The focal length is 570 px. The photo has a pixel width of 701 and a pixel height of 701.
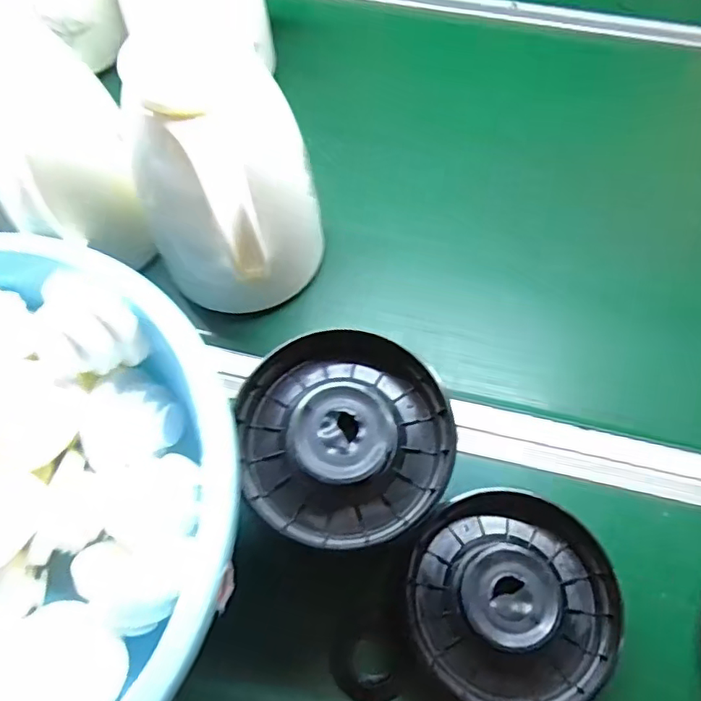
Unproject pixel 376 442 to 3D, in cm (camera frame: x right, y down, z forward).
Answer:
(1.6, 5.8, 36.1)

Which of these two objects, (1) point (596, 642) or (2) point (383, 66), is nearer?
(1) point (596, 642)

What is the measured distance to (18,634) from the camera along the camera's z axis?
1.211ft

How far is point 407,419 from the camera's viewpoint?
39.0 centimetres

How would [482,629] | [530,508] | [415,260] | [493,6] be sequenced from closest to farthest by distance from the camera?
[482,629] → [530,508] → [493,6] → [415,260]

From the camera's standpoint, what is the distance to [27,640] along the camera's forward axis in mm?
371

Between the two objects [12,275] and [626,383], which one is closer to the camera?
[12,275]

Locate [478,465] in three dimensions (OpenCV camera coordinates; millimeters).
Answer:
(109, 98, 487)

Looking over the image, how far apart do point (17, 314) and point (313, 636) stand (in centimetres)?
31.0

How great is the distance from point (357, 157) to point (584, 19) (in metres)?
0.34

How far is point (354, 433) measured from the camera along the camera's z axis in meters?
0.36

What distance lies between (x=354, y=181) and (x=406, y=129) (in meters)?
0.10

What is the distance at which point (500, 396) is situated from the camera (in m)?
0.91

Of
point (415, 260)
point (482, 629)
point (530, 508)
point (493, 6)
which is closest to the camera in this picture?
point (482, 629)

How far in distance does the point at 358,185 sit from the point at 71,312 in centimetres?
47.3

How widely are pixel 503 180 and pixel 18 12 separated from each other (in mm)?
627

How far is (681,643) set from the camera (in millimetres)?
411

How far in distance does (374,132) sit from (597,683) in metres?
0.66

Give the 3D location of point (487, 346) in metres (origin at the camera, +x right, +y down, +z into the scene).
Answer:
(0.218, -0.007, 0.908)

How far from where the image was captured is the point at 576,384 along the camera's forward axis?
89.3cm

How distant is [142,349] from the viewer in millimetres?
406

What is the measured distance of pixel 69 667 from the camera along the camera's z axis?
37.6cm

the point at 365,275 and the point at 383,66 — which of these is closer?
the point at 383,66
